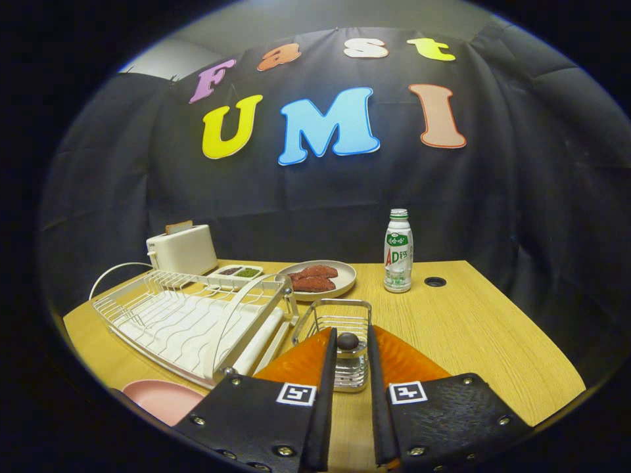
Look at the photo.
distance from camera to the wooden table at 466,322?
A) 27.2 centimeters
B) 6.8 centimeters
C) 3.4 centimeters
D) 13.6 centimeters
A) 27.2 centimeters
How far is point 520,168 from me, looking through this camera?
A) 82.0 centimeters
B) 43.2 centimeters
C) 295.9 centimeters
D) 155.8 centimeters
B) 43.2 centimeters
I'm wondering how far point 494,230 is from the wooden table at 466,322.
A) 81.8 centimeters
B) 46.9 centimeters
B) 46.9 centimeters
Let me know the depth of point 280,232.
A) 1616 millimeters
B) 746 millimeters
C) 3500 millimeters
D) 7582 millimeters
B) 746 millimeters
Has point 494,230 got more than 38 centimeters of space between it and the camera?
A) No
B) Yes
B) Yes
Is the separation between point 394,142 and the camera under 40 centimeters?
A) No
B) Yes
A) No
